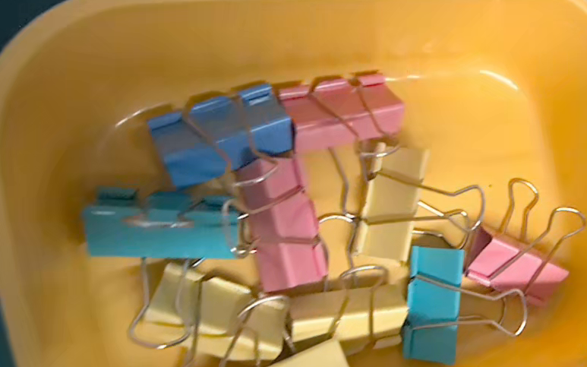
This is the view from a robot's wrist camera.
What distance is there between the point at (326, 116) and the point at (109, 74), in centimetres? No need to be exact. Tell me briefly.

Between the point at (326, 116) and the point at (109, 74), the distance is 8 centimetres.

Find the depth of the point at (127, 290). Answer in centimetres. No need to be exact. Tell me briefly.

The estimated depth of the point at (127, 290) from the camera is 22 centimetres.

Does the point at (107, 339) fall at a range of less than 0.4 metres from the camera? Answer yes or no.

yes

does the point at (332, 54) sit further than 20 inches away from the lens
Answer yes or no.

no

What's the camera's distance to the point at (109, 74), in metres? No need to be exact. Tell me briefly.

The camera sees the point at (109, 74) at a depth of 0.21 metres.

